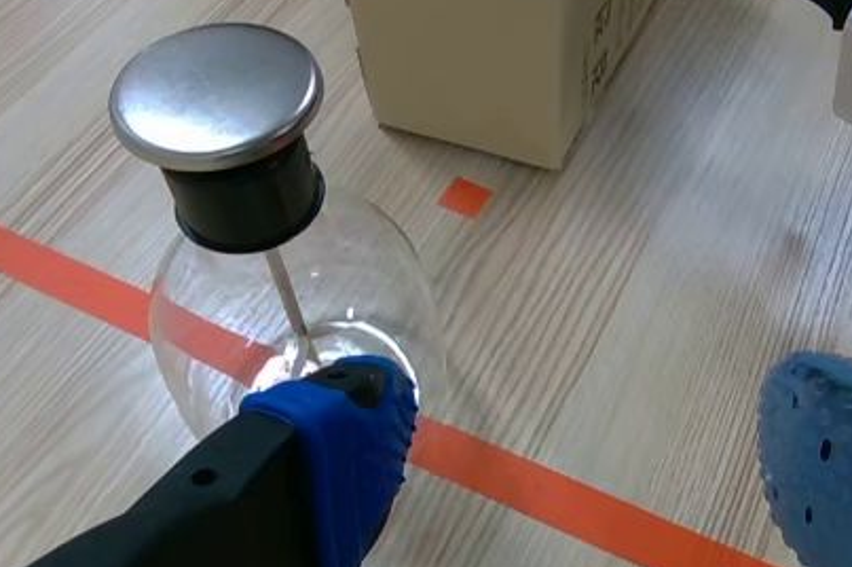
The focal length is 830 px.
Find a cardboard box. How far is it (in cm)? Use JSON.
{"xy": [493, 39], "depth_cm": 33.2}
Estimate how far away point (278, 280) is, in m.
0.23
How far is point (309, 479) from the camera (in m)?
0.11
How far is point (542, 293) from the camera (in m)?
0.35
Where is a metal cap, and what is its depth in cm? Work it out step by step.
Location: (220, 96)
Edge pixels: (110, 97), (320, 97)
Apparent span = 320 − 110 = 210 px
Physical span ≈ 4.9 cm
Distance from the camera = focal length × physical span ÷ apparent span = 830 × 4.9 ÷ 210 = 19.4 cm
